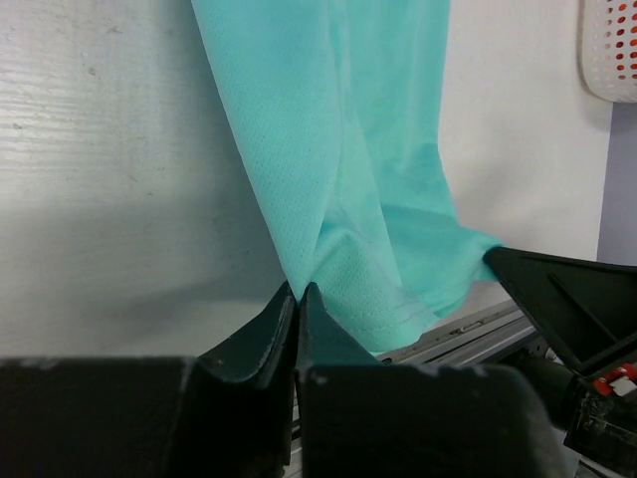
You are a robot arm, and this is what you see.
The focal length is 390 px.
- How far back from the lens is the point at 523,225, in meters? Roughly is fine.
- Approx. 0.40 meters.
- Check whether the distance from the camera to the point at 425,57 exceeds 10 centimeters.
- Yes.
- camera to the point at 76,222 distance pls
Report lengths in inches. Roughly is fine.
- Approx. 6 inches.
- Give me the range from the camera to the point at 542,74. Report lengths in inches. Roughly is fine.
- Approx. 15 inches.
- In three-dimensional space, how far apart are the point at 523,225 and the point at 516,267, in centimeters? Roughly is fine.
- Approx. 19 centimeters.
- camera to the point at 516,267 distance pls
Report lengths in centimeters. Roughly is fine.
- Approx. 24 centimeters.
